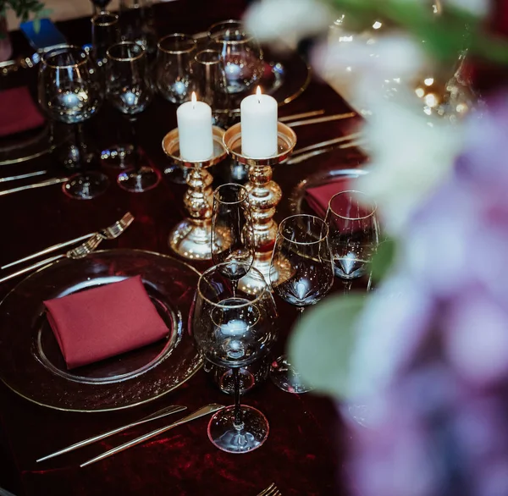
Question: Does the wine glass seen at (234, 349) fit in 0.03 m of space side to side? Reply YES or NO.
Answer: NO.

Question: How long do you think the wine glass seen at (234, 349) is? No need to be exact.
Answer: ~0.2 m.

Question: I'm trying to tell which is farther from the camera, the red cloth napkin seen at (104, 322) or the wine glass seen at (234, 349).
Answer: The red cloth napkin.

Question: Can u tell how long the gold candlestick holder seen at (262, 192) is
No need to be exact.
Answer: ~0.2 m.

